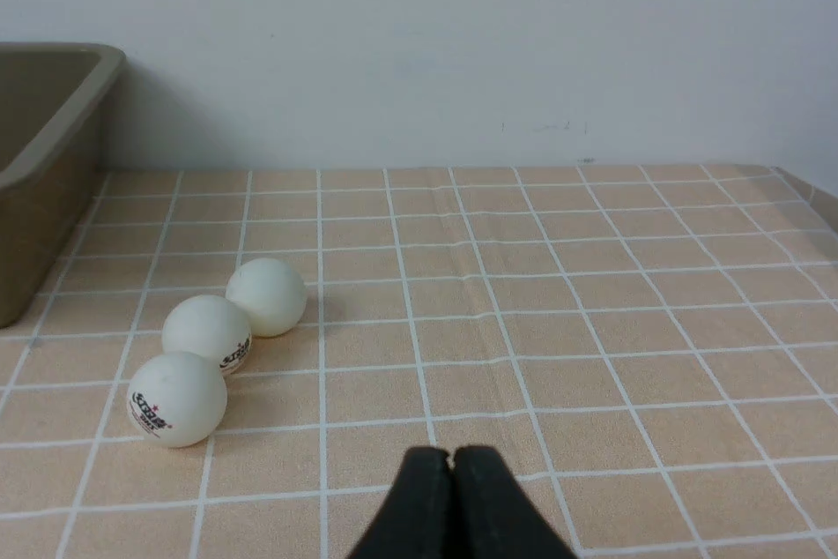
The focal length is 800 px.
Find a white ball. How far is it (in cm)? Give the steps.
Pixel: (179, 391)
Endpoints: (128, 399), (226, 399)
Size in pixels = 226 - 128 = 98 px
Actual size ~ 3.9 cm
Depth = focal length * actual size / size in pixels = 800 * 3.9 / 98 = 31.8 cm
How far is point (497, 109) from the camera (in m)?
0.58
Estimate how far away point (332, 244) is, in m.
0.50
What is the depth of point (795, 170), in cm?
62.9
